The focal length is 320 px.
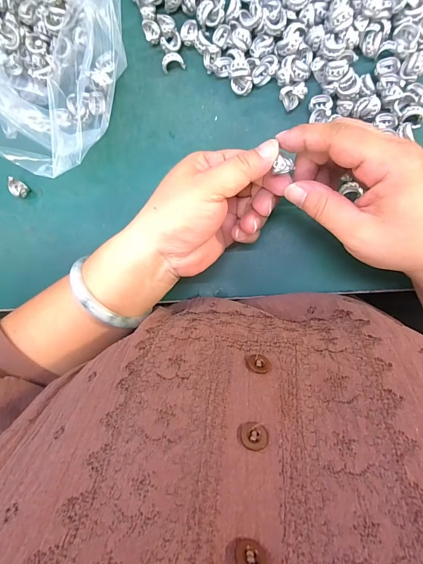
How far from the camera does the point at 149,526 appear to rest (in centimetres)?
12.9

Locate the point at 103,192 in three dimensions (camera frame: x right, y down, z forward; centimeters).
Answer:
(-9.8, -8.3, 29.7)

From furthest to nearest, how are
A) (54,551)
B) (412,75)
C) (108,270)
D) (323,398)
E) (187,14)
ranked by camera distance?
(187,14) > (412,75) > (108,270) > (323,398) > (54,551)

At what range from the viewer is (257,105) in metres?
0.271

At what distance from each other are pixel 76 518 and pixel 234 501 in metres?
0.064

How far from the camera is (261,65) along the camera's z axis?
0.849 ft

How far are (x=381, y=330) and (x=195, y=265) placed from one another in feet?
0.413

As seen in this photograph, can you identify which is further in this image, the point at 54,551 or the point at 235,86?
the point at 235,86

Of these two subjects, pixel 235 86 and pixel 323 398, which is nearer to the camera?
pixel 323 398

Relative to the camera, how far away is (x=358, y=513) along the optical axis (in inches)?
5.15

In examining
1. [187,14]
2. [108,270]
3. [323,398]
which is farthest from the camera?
[187,14]

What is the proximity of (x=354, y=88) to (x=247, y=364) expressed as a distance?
0.229m

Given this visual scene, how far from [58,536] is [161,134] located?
279 millimetres

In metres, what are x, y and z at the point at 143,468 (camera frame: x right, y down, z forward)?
(-0.029, 0.081, 0.142)

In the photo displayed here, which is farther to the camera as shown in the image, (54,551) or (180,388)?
(180,388)

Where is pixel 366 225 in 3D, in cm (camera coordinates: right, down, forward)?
(9.1, -3.3, 18.9)

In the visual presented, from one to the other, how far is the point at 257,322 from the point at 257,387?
0.194 ft

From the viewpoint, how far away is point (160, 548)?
12.3 centimetres

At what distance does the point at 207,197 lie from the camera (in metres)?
0.198

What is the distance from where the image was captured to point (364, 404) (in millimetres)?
157

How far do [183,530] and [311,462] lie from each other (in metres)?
0.061

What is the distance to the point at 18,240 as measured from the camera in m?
0.314

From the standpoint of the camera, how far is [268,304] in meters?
0.268
